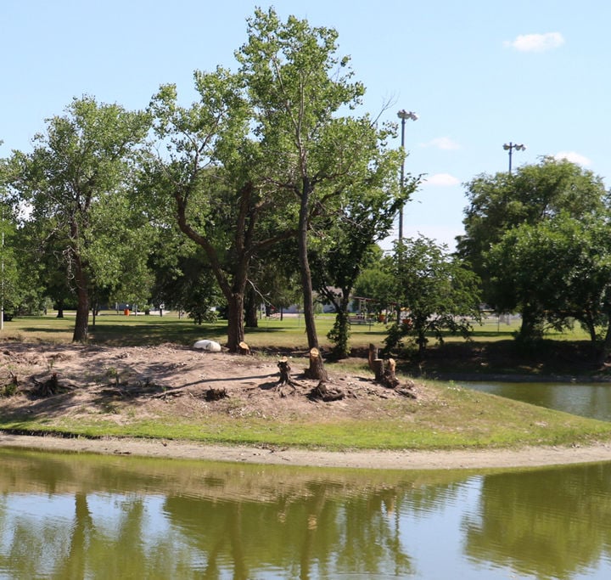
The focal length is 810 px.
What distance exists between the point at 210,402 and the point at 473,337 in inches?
1577

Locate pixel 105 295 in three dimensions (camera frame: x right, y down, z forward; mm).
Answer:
(-14314, 425, 58031)

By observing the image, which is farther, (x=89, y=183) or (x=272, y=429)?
(x=89, y=183)

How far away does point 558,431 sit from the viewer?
2450 centimetres

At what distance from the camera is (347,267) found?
48500 millimetres

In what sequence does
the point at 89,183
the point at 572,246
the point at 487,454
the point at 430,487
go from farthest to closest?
the point at 572,246 → the point at 89,183 → the point at 487,454 → the point at 430,487

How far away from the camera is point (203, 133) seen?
29516 mm

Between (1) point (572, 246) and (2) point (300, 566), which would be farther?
(1) point (572, 246)

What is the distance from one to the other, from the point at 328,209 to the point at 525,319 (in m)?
29.6

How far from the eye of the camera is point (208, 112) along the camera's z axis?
95.7 feet

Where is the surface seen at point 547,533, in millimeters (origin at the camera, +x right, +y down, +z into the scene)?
(4299, 4321, 14375)

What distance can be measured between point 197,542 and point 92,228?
28042 mm

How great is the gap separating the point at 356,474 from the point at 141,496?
5.43 metres

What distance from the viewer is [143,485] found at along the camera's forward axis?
55.8 feet

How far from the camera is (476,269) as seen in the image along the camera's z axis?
213 ft

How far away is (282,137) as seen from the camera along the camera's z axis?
26047 mm

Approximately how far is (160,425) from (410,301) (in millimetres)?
29390

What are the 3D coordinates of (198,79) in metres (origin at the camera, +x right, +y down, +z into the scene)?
(-3.87, -7.58, 29.17)

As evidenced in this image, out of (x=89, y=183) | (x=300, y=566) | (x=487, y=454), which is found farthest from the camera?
(x=89, y=183)

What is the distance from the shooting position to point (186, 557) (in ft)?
39.8

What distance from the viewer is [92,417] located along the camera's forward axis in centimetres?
2359

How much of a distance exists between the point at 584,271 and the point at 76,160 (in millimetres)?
30933

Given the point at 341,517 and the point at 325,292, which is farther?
the point at 325,292
